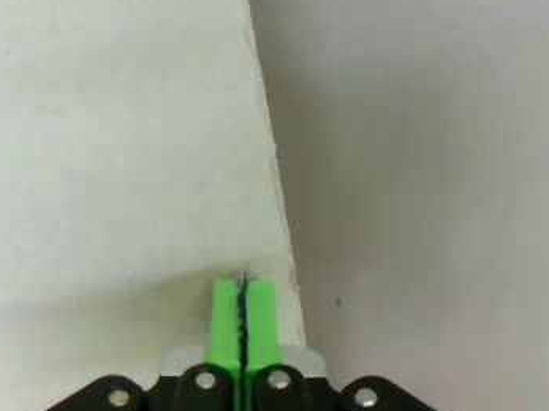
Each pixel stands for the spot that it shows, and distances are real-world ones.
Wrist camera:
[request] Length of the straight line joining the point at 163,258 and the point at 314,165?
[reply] 89 mm
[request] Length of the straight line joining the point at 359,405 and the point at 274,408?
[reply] 16 mm
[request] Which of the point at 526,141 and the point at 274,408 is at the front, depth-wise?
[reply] The point at 274,408
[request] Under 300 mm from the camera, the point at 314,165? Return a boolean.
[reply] True
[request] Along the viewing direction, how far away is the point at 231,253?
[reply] 145 mm
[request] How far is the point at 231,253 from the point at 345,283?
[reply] 100 mm
